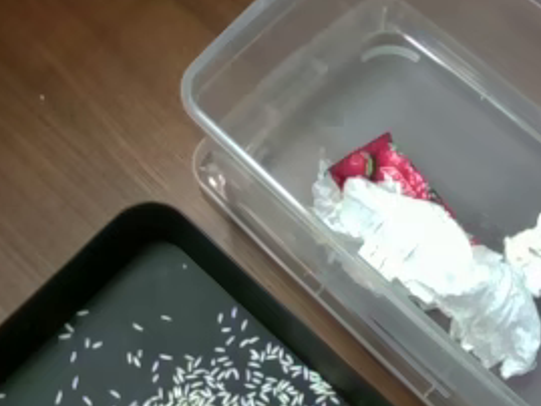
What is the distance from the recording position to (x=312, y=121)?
1.426 feet

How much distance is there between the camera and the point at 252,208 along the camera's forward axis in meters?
0.385

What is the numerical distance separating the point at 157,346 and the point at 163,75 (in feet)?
0.605

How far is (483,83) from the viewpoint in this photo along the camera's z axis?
43.8 centimetres

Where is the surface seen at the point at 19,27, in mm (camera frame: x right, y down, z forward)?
(-172, -120, 468)

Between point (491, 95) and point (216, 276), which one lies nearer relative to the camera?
point (216, 276)

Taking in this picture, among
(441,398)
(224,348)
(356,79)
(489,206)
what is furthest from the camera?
(356,79)

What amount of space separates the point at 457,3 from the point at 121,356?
293 mm

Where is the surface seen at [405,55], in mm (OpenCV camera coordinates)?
(93, -100, 454)

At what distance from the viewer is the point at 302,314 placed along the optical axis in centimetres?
38.2

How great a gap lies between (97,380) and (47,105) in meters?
0.187

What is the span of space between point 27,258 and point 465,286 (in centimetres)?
25.9

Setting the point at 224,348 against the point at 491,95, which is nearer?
the point at 224,348

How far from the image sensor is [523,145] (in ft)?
1.394

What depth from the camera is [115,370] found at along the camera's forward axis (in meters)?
0.370

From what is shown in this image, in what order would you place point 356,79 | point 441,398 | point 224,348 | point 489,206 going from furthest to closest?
point 356,79 → point 489,206 → point 224,348 → point 441,398

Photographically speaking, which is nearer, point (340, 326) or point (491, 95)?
point (340, 326)

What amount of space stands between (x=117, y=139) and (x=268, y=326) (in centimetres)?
15.8

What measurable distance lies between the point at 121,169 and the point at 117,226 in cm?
6.2

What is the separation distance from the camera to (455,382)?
29.4cm

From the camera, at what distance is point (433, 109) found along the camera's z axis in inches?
17.19

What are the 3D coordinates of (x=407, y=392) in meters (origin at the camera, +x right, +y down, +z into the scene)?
(0.078, 0.109, 0.361)

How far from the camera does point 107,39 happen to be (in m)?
0.463
